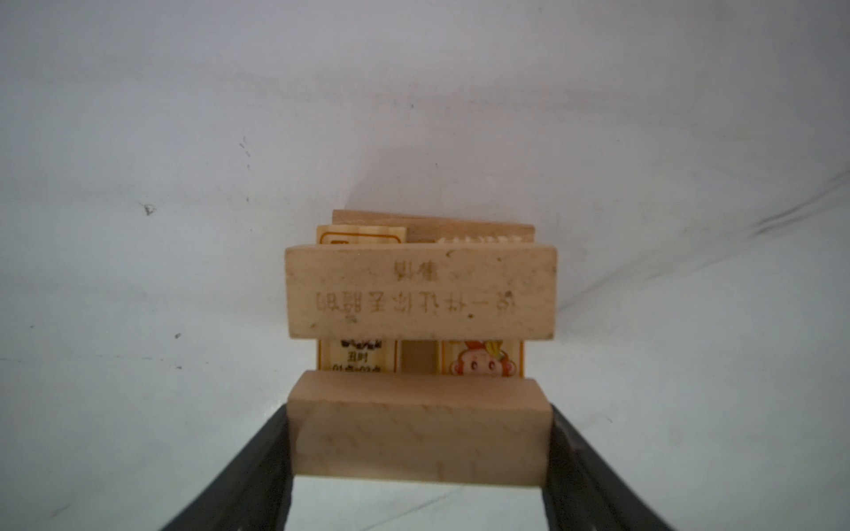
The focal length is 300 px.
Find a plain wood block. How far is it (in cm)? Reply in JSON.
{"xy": [376, 426], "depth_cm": 8.4}
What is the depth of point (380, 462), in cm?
8.5
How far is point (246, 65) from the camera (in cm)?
11.8
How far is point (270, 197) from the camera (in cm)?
12.4
